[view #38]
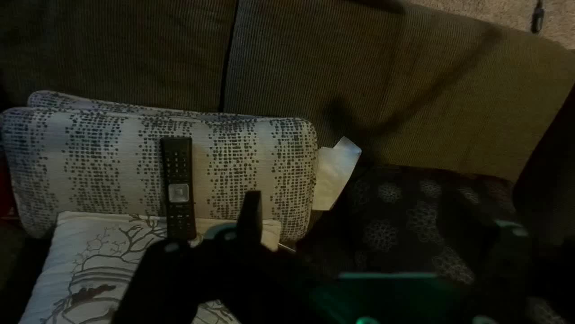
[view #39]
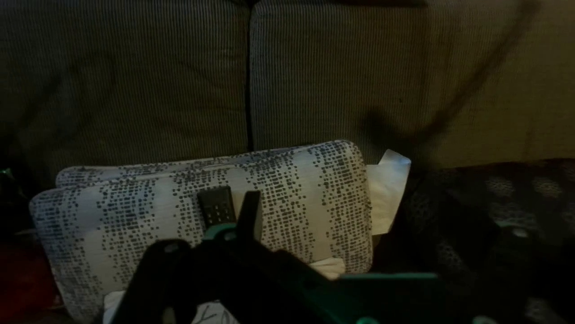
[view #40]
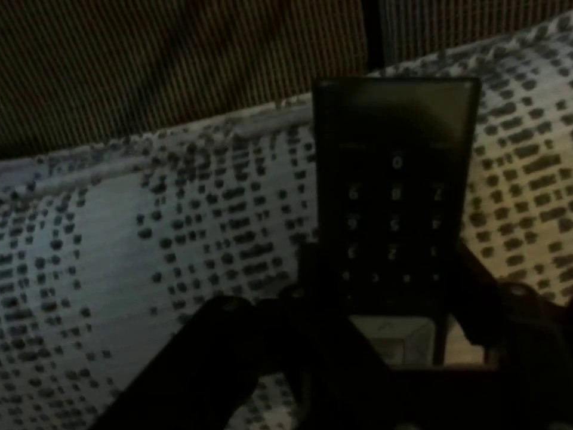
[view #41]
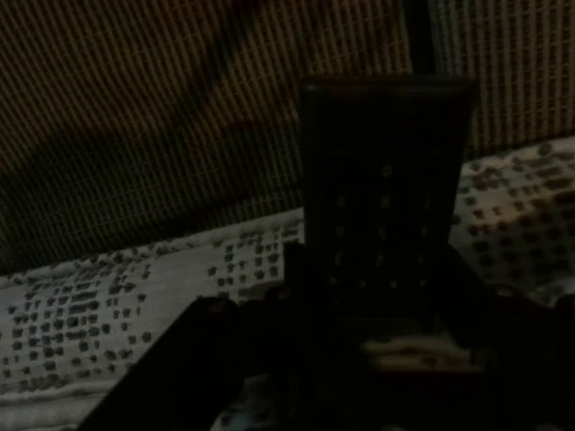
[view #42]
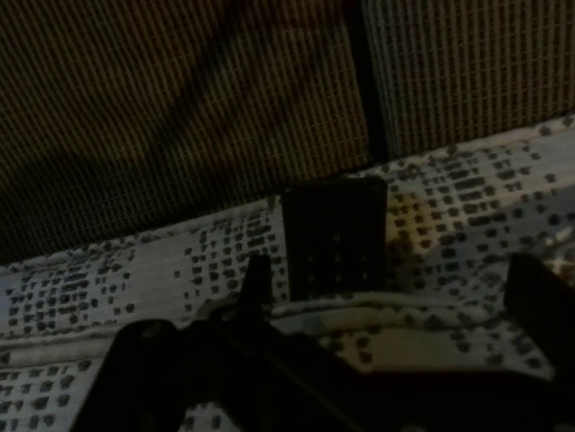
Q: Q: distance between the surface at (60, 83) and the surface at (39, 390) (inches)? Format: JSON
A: {"estimate_in": 7.2}
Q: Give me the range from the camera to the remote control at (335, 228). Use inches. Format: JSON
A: {"estimate_in": 8.0}
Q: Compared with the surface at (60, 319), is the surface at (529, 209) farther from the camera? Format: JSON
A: {"estimate": false}
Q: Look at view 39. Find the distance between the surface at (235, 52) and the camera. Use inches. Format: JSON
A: {"estimate_in": 24.6}
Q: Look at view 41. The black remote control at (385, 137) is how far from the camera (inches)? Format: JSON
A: {"estimate_in": 5.2}
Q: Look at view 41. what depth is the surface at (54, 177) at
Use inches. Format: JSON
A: {"estimate_in": 10.9}
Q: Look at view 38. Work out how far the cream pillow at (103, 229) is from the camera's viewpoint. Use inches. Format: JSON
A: {"estimate_in": 23.2}
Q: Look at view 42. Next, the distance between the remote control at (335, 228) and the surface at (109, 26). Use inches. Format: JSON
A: {"estimate_in": 7.1}
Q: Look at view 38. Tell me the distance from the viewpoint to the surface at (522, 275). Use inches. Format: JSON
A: {"estimate_in": 3.4}
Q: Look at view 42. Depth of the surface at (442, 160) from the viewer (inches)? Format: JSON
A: {"estimate_in": 9.2}
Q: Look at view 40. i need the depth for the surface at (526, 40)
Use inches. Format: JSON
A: {"estimate_in": 7.5}
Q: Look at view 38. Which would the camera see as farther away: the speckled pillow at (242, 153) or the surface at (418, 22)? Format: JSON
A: {"estimate": "surface at (418, 22)"}
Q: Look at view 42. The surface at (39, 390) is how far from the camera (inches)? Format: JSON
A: {"estimate_in": 7.0}
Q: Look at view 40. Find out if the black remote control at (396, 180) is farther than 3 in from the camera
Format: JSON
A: {"estimate": true}
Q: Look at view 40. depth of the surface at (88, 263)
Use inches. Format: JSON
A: {"estimate_in": 8.0}
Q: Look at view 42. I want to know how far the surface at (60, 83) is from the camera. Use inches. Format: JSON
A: {"estimate_in": 10.9}
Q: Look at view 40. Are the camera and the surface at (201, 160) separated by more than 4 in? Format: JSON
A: {"estimate": true}
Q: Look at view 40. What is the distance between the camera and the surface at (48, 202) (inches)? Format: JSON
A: {"estimate_in": 8.9}
